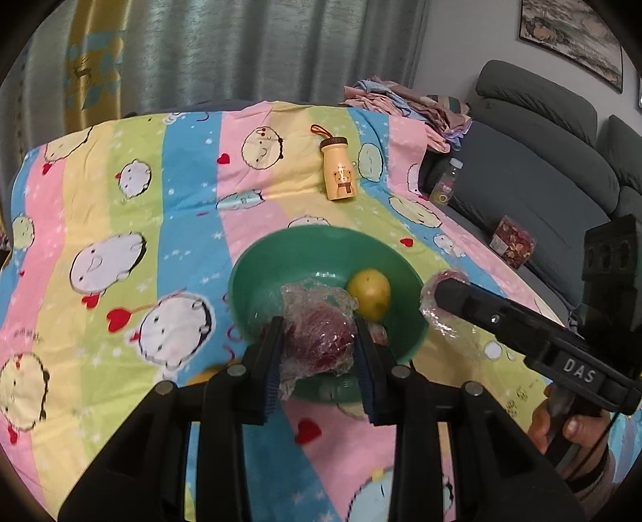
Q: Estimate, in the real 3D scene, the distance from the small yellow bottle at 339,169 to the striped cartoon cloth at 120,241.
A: About 46.4 cm
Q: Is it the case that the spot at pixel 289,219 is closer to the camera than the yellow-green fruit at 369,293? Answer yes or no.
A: No
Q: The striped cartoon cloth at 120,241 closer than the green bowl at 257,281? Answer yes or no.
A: No
